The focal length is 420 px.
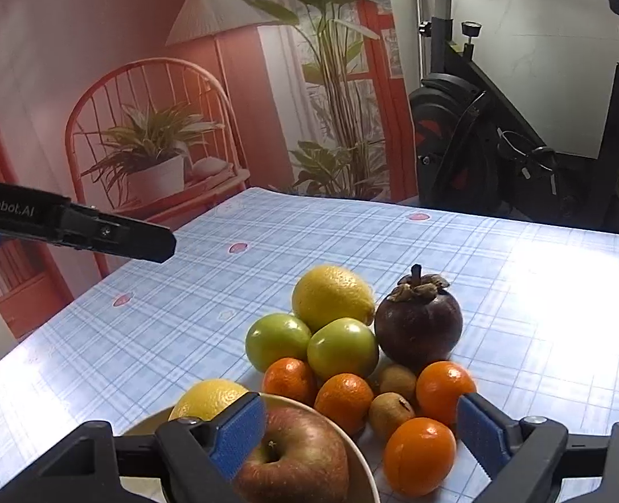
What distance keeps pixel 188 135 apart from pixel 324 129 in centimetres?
35.0

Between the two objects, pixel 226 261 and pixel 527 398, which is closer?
pixel 527 398

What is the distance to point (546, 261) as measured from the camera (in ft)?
1.124

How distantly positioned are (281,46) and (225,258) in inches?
26.72

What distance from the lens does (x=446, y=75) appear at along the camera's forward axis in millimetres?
1090

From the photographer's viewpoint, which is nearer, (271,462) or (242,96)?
(271,462)

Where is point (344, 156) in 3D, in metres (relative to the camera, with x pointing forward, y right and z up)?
(1.119, 0.089, 0.255)

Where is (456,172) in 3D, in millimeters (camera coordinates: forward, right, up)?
(1200, 430, 243)

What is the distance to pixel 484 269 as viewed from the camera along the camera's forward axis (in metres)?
0.358

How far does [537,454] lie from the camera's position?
0.068m

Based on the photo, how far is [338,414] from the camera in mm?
223

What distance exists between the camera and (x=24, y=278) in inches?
33.10

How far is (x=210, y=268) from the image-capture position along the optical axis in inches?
19.54

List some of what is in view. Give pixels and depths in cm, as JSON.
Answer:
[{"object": "loose orange", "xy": [419, 457], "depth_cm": 18.2}, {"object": "bowl", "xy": [361, 466], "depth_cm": 17.5}, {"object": "red apple", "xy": [296, 466], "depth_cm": 16.7}]

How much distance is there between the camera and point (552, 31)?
0.977 meters

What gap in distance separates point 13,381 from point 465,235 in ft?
1.751

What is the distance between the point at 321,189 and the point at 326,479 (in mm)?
996
